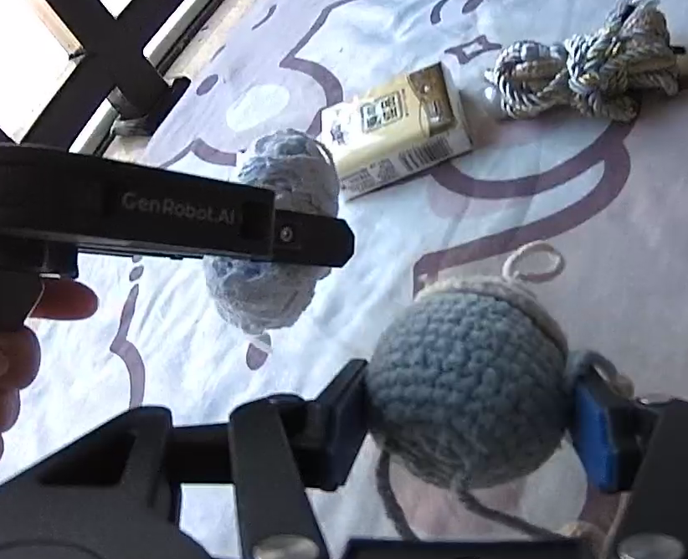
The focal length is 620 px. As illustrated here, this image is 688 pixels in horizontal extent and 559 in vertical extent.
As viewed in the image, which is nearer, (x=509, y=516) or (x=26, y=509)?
(x=26, y=509)

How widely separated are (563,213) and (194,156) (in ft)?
0.945

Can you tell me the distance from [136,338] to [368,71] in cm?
22.2

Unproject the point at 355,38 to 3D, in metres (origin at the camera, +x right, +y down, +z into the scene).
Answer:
(0.004, -0.170, 0.420)

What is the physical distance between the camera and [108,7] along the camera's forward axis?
0.607 meters

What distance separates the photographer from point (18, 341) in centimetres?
15.5

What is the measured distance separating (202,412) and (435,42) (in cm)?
25.9

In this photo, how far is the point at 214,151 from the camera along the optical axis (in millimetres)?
432

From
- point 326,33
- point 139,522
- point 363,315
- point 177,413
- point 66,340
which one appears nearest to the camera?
point 139,522

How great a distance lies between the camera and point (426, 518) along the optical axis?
219mm

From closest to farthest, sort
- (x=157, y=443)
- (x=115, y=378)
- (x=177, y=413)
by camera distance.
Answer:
(x=157, y=443), (x=177, y=413), (x=115, y=378)

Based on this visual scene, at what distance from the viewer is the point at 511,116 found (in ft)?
0.969

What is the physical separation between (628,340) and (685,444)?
0.151 m

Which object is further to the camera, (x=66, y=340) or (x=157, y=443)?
(x=66, y=340)

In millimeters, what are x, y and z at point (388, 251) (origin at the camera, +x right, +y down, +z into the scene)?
(21, -13, 295)

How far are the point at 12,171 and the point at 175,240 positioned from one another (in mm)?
43

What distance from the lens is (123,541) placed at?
6.1 cm

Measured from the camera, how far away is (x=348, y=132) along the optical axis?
0.316m

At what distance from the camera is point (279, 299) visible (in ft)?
0.642

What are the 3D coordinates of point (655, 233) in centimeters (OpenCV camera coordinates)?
(12.5, -1.7, 22.9)

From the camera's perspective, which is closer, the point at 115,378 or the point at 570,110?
the point at 570,110

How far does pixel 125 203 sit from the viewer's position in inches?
5.38

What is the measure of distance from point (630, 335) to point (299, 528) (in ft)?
0.609
